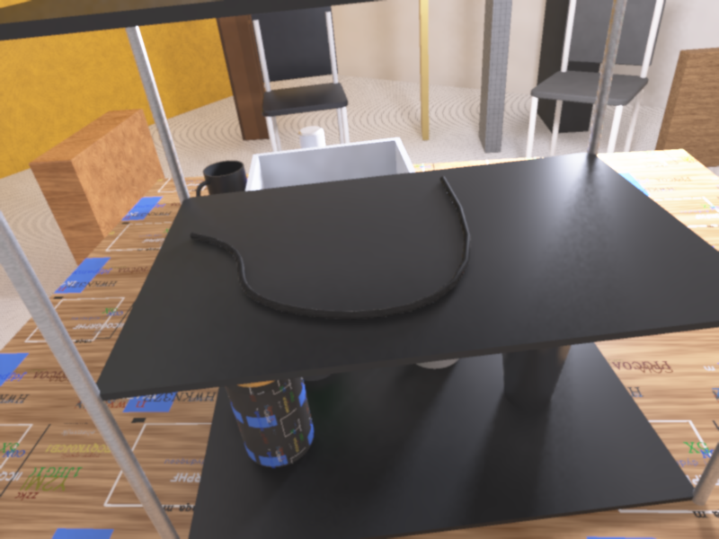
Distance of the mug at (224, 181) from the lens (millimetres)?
~1057 millimeters
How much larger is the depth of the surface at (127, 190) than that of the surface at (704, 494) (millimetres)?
~1583 millimeters
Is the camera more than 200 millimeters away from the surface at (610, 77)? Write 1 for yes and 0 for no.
1
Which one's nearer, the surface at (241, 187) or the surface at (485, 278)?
The surface at (485, 278)
